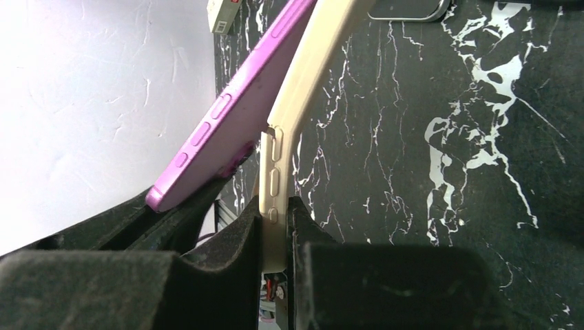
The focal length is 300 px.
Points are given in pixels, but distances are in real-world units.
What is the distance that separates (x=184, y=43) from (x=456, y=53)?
2.039 feet

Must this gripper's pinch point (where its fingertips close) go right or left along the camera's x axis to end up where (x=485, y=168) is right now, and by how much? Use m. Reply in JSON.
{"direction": "right", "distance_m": 0.128}

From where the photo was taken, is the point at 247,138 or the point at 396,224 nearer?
the point at 247,138

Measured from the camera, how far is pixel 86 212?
62.3 centimetres

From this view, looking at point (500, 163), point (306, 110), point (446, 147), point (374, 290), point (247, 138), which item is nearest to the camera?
point (374, 290)

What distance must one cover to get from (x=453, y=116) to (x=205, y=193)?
0.548ft

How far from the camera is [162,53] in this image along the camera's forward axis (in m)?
0.647

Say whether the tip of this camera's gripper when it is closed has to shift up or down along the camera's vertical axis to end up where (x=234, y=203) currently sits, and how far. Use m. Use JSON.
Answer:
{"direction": "down", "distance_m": 0.058}

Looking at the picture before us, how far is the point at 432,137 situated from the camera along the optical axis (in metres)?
0.215

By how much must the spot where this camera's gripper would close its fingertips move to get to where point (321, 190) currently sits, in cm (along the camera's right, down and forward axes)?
(4.2, 0.9, 19.7)

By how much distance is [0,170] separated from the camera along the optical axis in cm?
54.8

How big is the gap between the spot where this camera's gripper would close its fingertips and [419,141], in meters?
0.134

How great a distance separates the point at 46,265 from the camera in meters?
0.033

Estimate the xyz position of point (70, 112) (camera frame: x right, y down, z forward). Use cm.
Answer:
(-44.0, -11.0, 58.5)

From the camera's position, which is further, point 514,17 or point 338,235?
point 338,235

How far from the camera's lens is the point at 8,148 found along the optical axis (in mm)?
548

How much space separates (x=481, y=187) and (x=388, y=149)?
0.264ft

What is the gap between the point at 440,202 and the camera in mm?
214

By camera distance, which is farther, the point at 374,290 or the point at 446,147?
the point at 446,147

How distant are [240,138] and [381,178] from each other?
16.1 centimetres

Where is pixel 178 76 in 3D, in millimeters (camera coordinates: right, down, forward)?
(-257, -206, 668)

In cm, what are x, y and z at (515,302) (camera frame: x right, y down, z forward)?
(13.3, 8.0, 17.7)

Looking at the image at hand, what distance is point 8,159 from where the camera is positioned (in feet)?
1.807

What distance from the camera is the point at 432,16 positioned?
198mm

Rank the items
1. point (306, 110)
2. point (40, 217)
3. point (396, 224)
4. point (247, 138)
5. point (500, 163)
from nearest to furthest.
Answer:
point (306, 110), point (247, 138), point (500, 163), point (396, 224), point (40, 217)

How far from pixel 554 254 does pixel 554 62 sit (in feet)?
0.330

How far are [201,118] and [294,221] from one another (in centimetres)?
65.3
